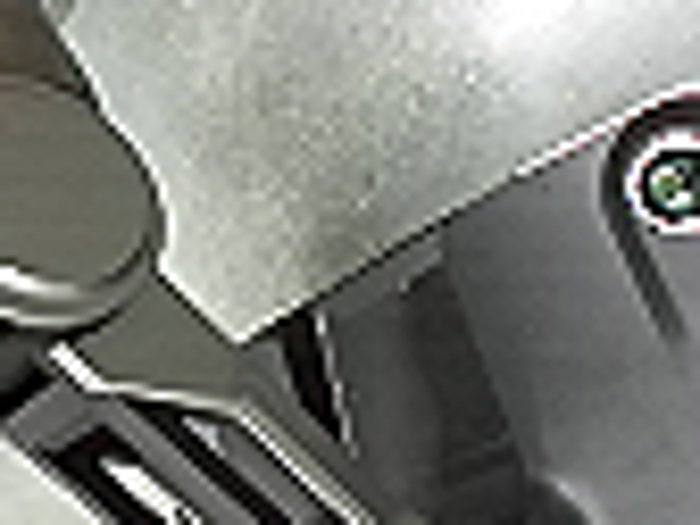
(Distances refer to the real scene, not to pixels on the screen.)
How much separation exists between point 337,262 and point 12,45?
528 mm

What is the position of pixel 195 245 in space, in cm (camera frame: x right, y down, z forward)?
(-22.3, -2.5, 113.2)

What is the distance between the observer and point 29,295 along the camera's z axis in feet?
1.08

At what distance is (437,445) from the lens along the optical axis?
578mm

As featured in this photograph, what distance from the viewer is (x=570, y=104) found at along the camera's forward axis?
72.0cm

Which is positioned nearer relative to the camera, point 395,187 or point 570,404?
point 570,404

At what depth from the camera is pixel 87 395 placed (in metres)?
0.35

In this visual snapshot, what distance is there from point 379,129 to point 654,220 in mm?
505

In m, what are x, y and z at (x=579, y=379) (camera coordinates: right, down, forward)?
(0.141, 0.072, 0.452)

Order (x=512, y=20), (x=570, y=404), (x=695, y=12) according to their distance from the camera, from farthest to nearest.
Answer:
1. (x=512, y=20)
2. (x=695, y=12)
3. (x=570, y=404)

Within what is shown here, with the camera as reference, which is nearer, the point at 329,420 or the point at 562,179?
the point at 562,179

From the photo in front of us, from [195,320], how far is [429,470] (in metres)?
0.27

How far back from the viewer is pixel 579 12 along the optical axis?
27.65 inches

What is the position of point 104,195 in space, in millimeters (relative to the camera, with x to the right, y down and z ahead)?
(-114, -31, 365)

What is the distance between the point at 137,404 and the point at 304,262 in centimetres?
62.9

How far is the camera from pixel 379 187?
0.89 m

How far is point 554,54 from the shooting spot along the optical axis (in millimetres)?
724

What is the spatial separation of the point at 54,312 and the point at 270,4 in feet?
2.34

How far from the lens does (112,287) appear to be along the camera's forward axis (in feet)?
1.16

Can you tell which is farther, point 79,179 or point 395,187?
point 395,187

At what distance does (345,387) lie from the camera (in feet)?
2.16

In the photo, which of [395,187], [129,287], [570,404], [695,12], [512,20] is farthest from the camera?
[395,187]

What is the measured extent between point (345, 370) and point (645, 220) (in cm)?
32.3
